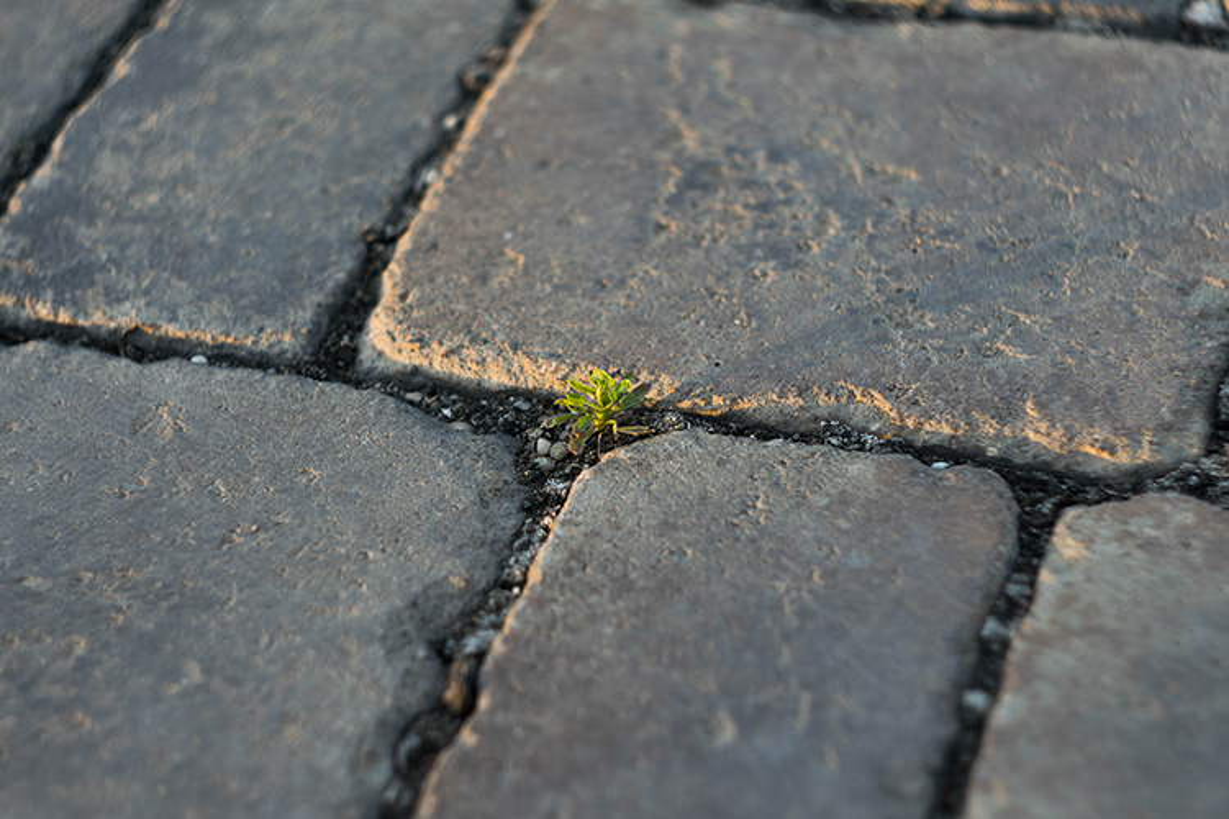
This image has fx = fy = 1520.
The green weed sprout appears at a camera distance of 35 centimetres.
